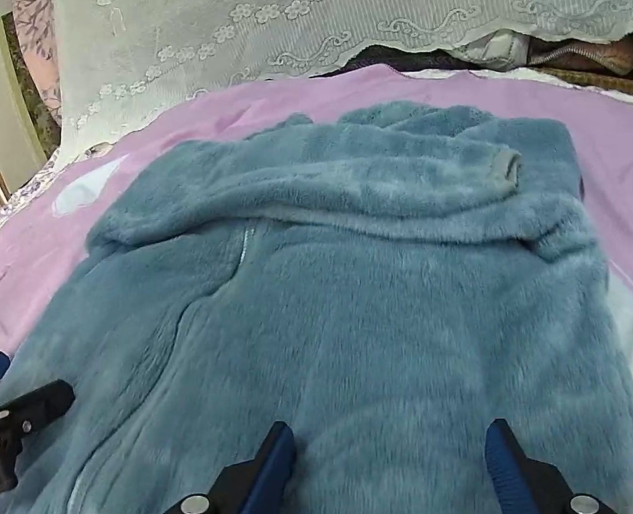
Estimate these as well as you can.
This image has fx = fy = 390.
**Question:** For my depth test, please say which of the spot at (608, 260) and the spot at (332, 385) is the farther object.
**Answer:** spot at (608, 260)

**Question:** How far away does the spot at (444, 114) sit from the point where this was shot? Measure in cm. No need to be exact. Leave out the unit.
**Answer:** 28

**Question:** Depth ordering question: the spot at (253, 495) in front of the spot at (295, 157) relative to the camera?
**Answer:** Yes.

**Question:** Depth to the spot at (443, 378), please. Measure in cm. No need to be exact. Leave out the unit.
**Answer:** 11

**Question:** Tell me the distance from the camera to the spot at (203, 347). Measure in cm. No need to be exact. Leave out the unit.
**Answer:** 16

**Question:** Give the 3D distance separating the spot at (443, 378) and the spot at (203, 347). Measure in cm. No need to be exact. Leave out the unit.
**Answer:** 10

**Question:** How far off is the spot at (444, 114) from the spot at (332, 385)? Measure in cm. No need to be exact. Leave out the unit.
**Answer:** 24

